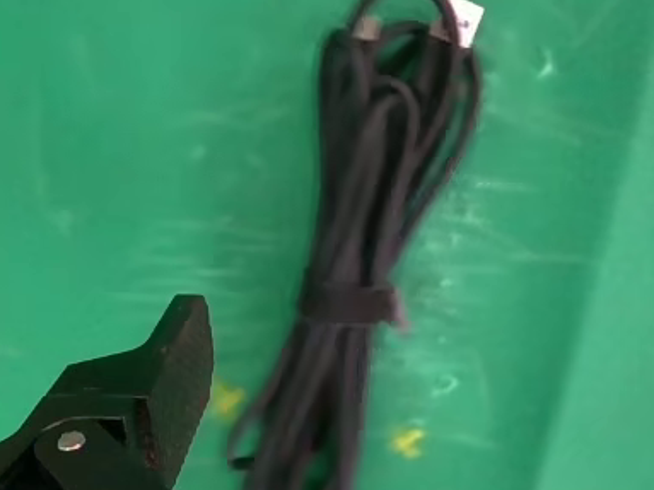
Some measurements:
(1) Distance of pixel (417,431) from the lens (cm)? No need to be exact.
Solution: 21
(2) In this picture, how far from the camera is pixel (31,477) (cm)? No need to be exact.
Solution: 11
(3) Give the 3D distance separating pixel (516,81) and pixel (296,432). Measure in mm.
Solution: 114
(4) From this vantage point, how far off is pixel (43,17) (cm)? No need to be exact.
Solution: 20
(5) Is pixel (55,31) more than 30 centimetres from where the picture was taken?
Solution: Nope
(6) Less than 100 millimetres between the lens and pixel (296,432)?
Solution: Nope
